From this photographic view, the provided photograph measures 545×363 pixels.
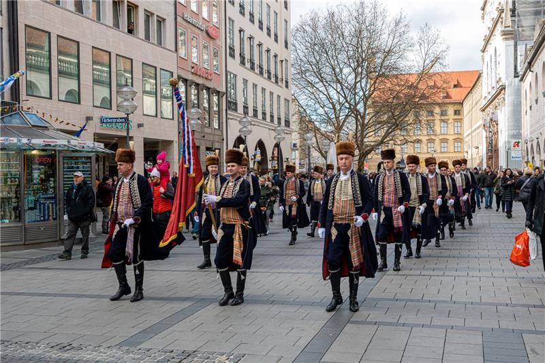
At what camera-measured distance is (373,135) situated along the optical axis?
46.0 m

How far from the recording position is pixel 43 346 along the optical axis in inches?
224

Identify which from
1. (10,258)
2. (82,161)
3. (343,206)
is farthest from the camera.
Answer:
(82,161)

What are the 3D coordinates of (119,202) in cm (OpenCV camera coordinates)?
(-203, 28, 782)

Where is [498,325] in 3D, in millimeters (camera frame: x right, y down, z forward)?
(2325, 1487, 6059)

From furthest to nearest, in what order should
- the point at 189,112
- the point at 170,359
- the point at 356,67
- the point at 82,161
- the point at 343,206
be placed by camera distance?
the point at 356,67 → the point at 189,112 → the point at 82,161 → the point at 343,206 → the point at 170,359

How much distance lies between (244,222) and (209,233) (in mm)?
3009

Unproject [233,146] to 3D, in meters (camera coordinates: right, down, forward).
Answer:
(-2.46, -2.18, 36.91)

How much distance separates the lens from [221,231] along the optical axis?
7441 mm

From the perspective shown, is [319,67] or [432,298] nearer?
[432,298]

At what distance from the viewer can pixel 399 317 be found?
21.3 ft

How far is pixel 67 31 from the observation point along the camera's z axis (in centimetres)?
2150

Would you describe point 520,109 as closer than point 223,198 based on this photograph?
No

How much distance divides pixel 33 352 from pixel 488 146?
6842 cm

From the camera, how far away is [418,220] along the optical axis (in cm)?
1137

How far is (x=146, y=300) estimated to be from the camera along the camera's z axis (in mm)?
7766

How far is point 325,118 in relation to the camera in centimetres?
4534

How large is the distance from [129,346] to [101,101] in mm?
19593

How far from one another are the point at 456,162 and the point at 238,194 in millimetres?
11067

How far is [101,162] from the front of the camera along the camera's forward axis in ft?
83.9

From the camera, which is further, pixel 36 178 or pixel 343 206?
pixel 36 178

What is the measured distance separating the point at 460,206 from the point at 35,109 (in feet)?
45.8

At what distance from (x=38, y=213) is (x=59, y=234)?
28.4 inches
